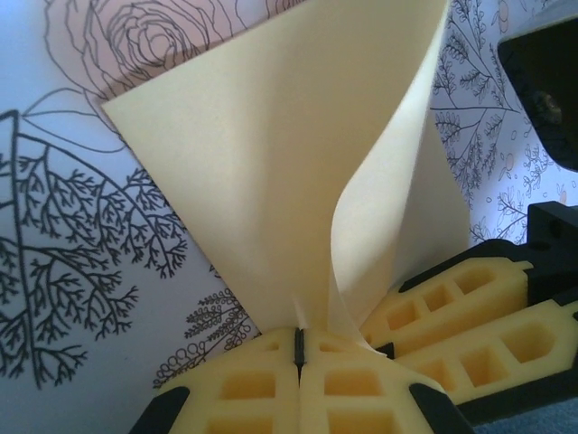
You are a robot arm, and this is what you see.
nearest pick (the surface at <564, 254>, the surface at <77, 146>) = surface at <77, 146>
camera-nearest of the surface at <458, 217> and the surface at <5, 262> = surface at <5, 262>
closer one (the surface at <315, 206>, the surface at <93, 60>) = surface at <93, 60>
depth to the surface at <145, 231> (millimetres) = 71
